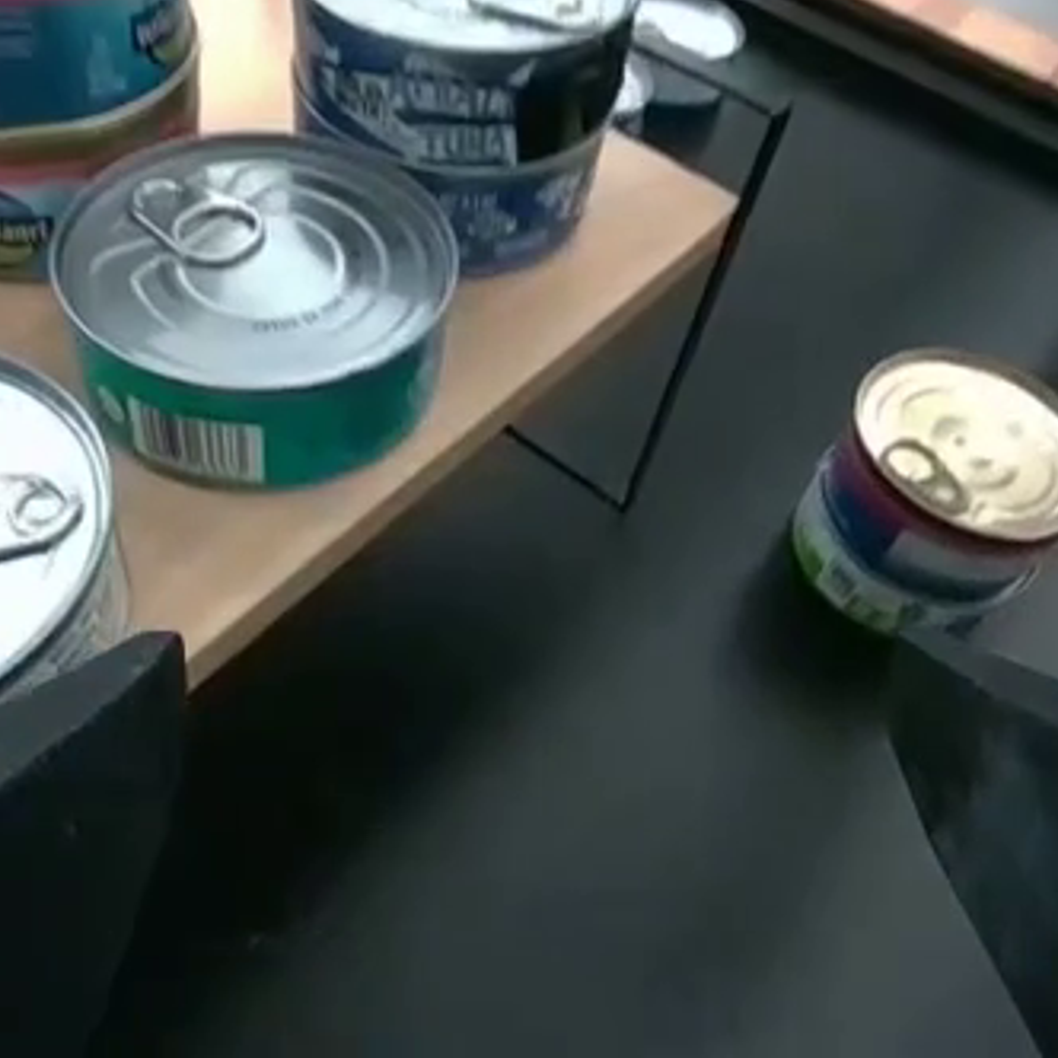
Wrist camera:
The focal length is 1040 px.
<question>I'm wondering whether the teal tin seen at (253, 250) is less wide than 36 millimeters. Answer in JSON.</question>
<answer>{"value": false}</answer>
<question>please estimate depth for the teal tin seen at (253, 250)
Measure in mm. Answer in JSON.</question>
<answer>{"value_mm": 225}</answer>
